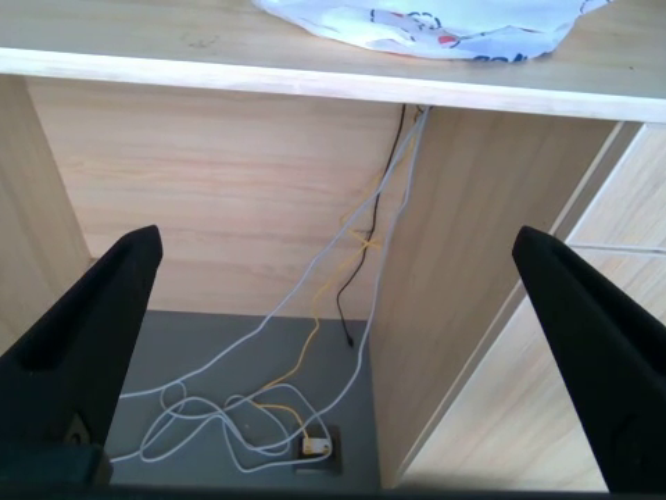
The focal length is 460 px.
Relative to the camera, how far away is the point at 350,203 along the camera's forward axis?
1047 millimetres

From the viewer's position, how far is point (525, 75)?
337 millimetres

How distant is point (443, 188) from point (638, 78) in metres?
0.416

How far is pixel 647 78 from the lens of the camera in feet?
1.189

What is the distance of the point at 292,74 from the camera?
305 mm

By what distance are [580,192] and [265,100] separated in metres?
0.622

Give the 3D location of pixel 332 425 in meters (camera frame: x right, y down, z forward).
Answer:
(-0.001, 0.428, 1.134)

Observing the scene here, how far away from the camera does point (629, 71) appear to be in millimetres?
369

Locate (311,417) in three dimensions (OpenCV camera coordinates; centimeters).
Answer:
(-5.2, 41.1, 113.9)

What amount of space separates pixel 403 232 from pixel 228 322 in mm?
587

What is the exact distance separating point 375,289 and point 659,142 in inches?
35.53

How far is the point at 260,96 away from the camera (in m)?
0.871

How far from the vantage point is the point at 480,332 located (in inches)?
23.26

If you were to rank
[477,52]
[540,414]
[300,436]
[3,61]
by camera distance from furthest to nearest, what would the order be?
[300,436]
[540,414]
[477,52]
[3,61]

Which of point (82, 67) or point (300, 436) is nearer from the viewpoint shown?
point (82, 67)

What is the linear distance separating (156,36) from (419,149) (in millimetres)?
636

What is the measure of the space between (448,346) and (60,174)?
86.2 cm

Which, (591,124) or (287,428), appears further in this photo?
(287,428)

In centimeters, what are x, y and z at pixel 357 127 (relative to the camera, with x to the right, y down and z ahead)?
(4.8, -23.9, 91.6)

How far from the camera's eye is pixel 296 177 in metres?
0.996

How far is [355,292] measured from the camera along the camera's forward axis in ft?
4.111

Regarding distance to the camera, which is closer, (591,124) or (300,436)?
(591,124)

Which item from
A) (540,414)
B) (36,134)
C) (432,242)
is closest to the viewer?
(540,414)
